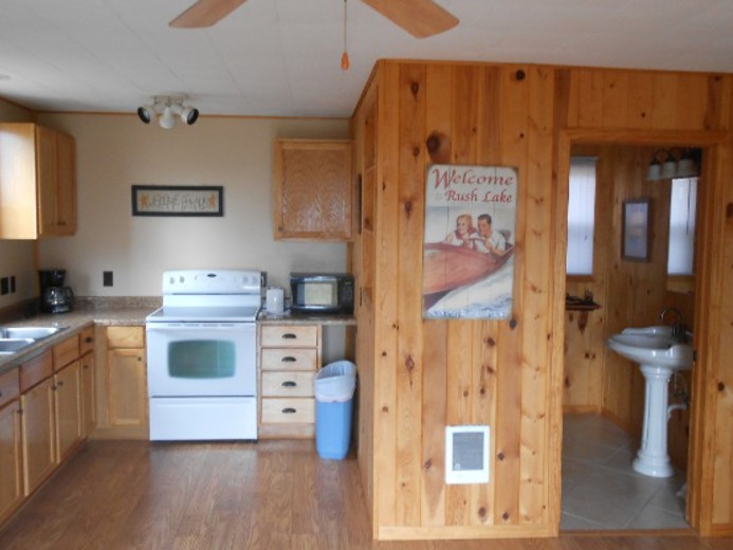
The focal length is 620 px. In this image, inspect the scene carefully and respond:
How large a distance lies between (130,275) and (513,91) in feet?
10.3

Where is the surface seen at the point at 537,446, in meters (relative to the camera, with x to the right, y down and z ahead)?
(0.86, 0.86, 3.15)

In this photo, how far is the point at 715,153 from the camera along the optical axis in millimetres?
3142

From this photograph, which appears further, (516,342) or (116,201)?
(116,201)

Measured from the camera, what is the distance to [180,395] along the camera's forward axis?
4227 millimetres

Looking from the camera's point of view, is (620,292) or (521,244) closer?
(521,244)

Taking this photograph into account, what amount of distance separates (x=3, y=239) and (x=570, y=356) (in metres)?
4.28

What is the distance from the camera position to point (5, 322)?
13.2 feet

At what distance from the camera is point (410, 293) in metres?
3.02

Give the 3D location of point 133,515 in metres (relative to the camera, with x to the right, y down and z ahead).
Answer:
(-1.24, 1.28, 3.28)

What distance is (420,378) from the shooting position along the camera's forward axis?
3063 mm

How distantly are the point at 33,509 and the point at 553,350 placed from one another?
288 cm

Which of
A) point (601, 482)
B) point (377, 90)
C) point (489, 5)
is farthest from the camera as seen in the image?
point (601, 482)

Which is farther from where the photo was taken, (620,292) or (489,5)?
(620,292)

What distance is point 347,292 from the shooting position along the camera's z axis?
176 inches

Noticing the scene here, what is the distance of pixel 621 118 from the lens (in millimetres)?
3076

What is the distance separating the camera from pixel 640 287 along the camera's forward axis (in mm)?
4644

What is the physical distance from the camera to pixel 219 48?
279cm

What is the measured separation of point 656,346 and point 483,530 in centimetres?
167

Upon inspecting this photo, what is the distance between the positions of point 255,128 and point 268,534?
2.88m

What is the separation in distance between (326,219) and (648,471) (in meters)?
2.68

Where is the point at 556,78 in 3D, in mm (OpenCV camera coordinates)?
(911, -941, 3017)

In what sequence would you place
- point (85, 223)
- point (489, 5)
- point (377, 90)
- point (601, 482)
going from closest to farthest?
point (489, 5)
point (377, 90)
point (601, 482)
point (85, 223)
